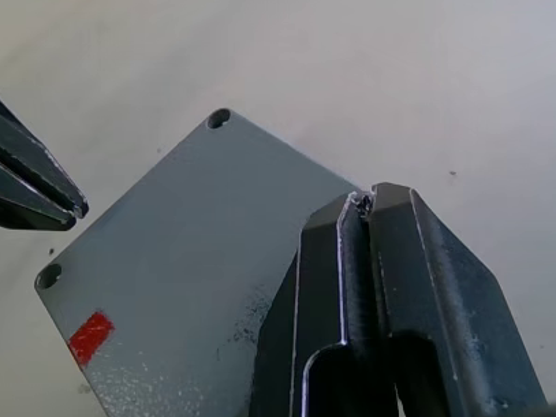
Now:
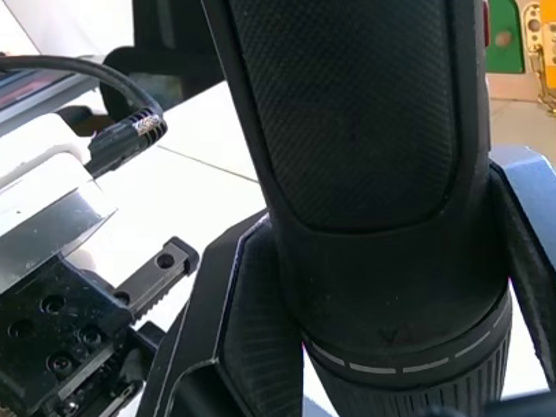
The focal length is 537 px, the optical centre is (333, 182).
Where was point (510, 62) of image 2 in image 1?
out of view
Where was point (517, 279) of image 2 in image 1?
on the gripper
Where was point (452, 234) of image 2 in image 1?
moved
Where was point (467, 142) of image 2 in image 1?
out of view
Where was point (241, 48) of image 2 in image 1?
moved
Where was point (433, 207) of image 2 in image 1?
moved
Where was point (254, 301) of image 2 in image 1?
on the gripper
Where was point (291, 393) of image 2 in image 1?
on the gripper
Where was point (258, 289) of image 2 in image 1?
on the gripper
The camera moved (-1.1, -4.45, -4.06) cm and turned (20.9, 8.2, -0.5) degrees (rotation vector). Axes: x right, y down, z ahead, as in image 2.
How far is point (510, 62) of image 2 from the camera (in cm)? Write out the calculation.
Match in image 1: out of view, so can't triangulate
Depth ~ 44.7 cm
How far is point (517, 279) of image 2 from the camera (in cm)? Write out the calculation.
Match in image 1: it moves with the camera, so can't triangulate
Depth ~ 7.5 cm
